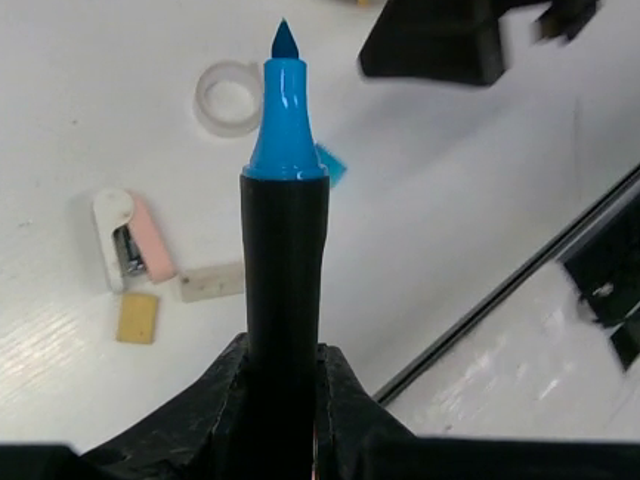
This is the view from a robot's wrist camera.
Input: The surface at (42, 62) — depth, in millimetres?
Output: 397 millimetres
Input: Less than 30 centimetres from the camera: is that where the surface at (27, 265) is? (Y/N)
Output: N
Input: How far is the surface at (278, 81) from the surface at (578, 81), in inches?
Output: 20 inches
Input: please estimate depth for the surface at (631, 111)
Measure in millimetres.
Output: 568 millimetres
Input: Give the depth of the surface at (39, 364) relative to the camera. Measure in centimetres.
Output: 36 centimetres
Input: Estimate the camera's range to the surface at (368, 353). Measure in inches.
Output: 17 inches
